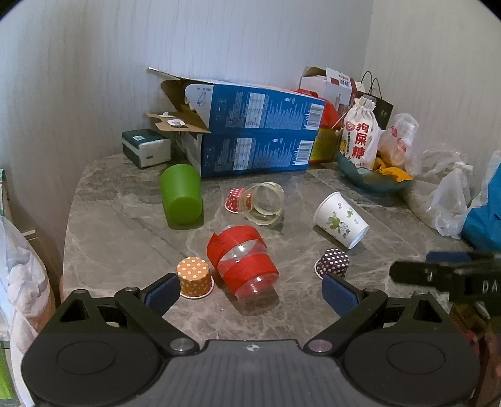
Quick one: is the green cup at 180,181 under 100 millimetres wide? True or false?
true
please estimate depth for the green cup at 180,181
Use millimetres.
From the lens, the green cup at 180,181 is about 347 millimetres away.
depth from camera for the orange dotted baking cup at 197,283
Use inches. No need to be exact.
The orange dotted baking cup at 197,283 is at a depth of 10 inches.
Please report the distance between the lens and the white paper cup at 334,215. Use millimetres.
The camera sees the white paper cup at 334,215 at a depth of 357 millimetres.
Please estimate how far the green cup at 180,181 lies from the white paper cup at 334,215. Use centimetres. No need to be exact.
Measured in 3D, the distance from the green cup at 180,181 to the white paper cup at 334,215 is 25 centimetres.
